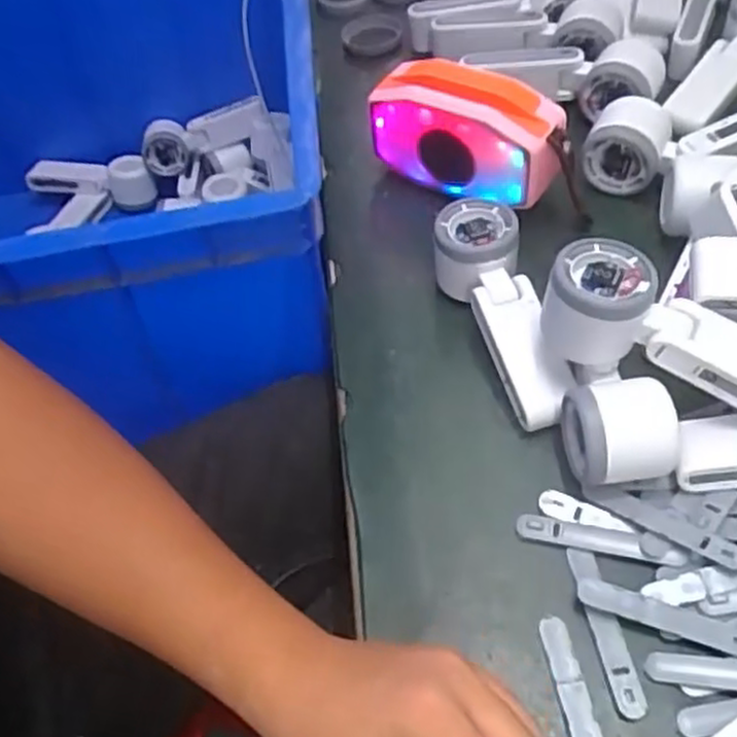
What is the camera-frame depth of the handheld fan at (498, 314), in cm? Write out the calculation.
Edges: (459, 200), (541, 429)
Physical size across the view ≈ 16.5 cm
Apparent size = √((541 - 459)² + (429 - 200)²) = 243 px
Focal length ≈ 760 px
Depth = focal length × physical size / apparent size = 760 × 16.5 / 243 = 51.6 cm
